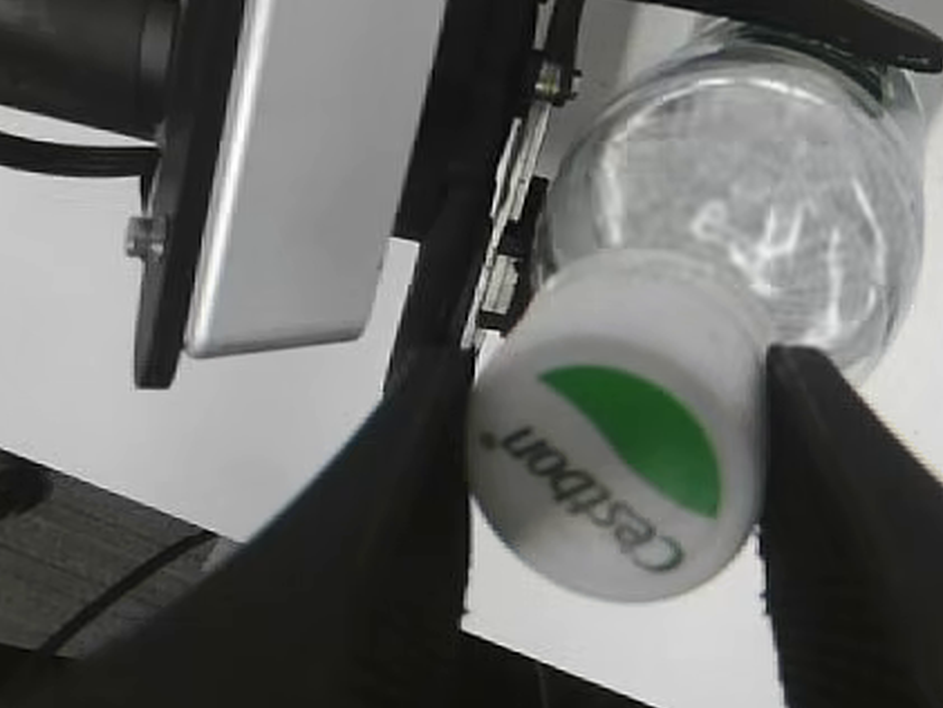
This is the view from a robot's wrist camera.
How far is the cap at (617, 462) from the end effector fingertips? Report lengths in inches. Reply in plain English.
Answer:
Straight-line range from the fingertips to the cap at (617, 462): 0.6 inches.
